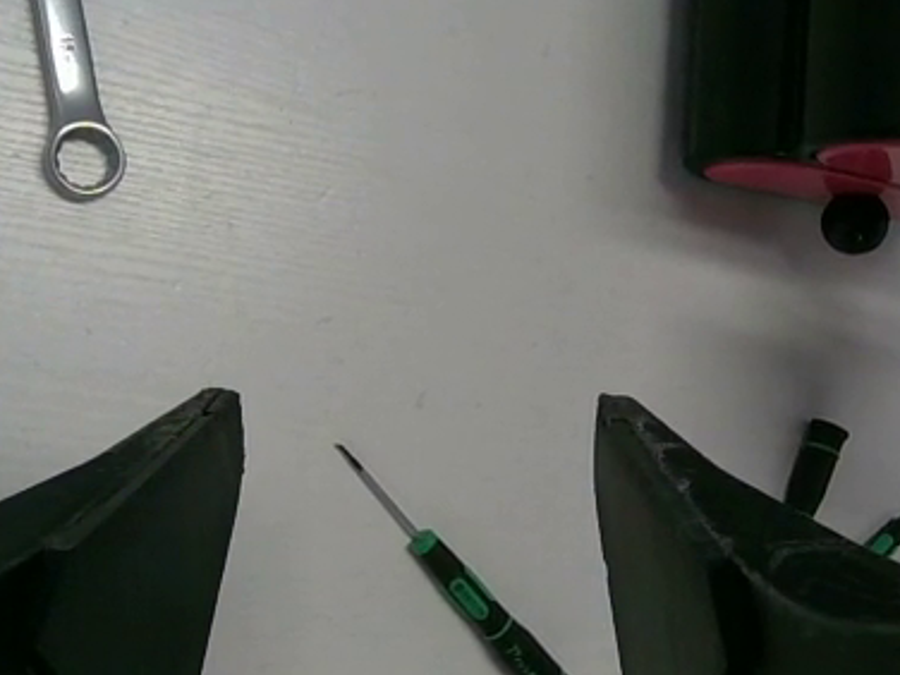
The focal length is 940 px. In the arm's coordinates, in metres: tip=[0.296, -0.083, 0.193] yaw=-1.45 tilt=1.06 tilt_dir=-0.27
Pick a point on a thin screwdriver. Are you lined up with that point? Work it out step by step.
Thin screwdriver: at (539, 673)
Spot straight below the gripper: (123, 382)
Gap right in the image ≈ 0.159 m
Gap up in the image ≈ -0.116 m
Image right, in the arm's axes = (cos(yaw), sin(yaw)) = (cos(-1.45), sin(-1.45)) = (0.121, -0.993)
Image up, in the arm's axes = (-sin(yaw), cos(yaw)) = (0.993, 0.121)
Move = gap right · image right + gap up · image up = 0.159 · (0.121, -0.993) + (-0.116) · (0.993, 0.121) = (-0.096, -0.172) m
Goal = tip + move = (0.296, -0.083) + (-0.096, -0.172) = (0.200, -0.255) m
Distance to move = √((-0.096)² + (-0.172)²) = 0.197 m
Lined up (within 0.02 m)? 0.197 ≥ 0.02, so no
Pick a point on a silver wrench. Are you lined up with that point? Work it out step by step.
Silver wrench: at (61, 75)
Spot straight below the gripper: (123, 382)
Gap right in the image ≈ -0.022 m
Gap up in the image ≈ 0.094 m
Image right, in the arm's axes = (cos(yaw), sin(yaw)) = (cos(-1.45), sin(-1.45)) = (0.121, -0.993)
Image up, in the arm's axes = (-sin(yaw), cos(yaw)) = (0.993, 0.121)
Move = gap right · image right + gap up · image up = -0.022 · (0.121, -0.993) + 0.094 · (0.993, 0.121) = (0.091, 0.033) m
Goal = tip + move = (0.296, -0.083) + (0.091, 0.033) = (0.387, -0.050) m
Distance to move = √(0.091² + 0.033²) = 0.097 m
Lined up (within 0.02 m)? 0.097 ≥ 0.02, so no
